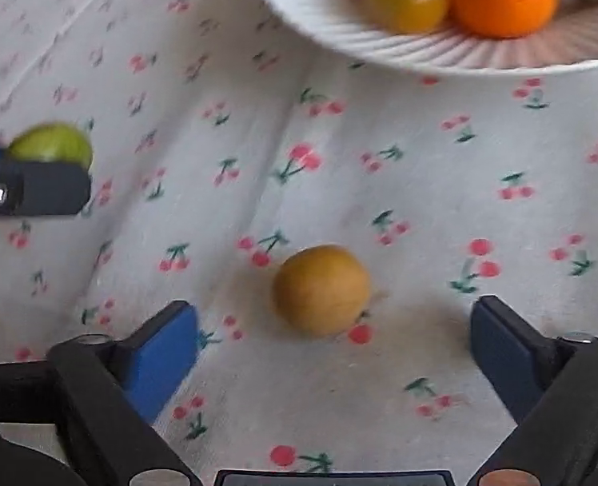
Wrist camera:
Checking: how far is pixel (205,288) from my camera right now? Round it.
20cm.
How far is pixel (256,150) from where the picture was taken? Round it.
23cm.
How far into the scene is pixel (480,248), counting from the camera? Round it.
18cm.
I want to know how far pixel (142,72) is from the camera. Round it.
29cm.
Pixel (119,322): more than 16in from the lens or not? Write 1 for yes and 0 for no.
0
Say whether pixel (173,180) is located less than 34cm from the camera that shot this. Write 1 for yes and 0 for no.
1
